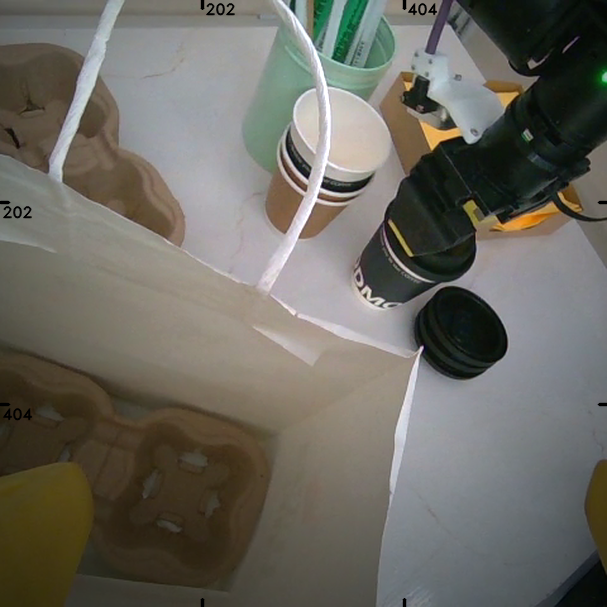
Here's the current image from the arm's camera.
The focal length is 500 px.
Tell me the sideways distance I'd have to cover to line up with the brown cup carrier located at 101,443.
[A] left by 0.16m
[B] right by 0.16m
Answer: A
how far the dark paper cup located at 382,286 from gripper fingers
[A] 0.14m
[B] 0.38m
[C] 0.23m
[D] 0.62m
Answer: B
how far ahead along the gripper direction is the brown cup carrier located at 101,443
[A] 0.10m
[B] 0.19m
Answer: B
